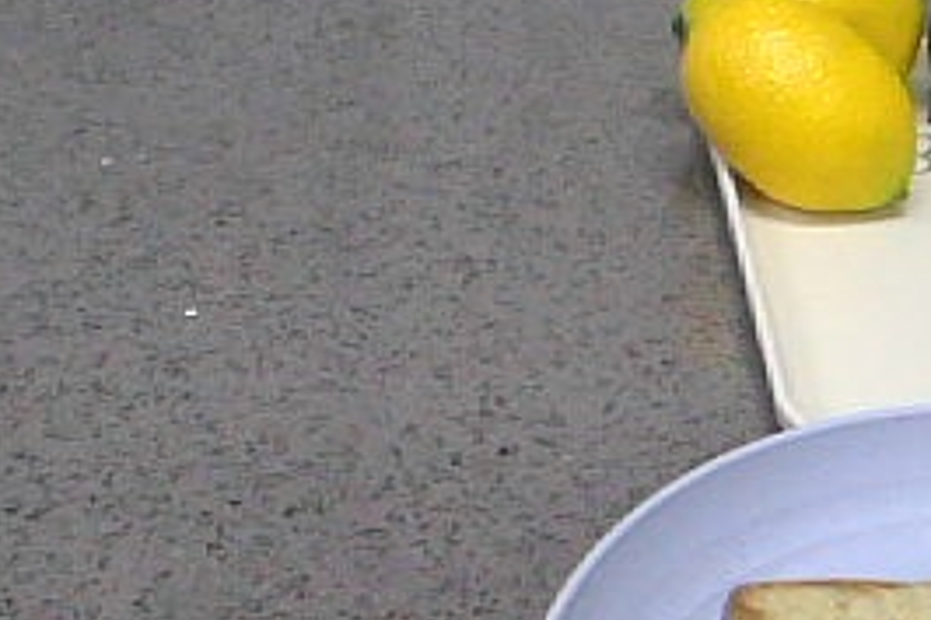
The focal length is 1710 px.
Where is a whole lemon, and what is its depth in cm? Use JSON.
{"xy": [789, 92], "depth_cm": 51.3}
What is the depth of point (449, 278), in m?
0.51
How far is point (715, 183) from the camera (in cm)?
56.1
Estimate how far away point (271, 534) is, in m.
0.40
